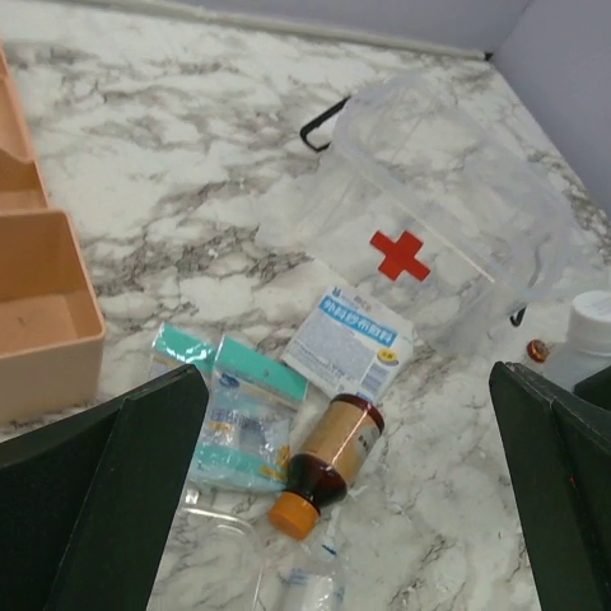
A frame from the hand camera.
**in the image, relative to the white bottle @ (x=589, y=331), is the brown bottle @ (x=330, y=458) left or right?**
left

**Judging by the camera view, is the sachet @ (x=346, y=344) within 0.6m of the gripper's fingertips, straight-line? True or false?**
true

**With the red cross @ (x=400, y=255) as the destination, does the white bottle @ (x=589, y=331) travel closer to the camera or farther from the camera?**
farther

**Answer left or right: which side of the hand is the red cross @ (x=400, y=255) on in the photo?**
right

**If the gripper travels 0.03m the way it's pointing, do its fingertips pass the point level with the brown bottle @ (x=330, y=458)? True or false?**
false

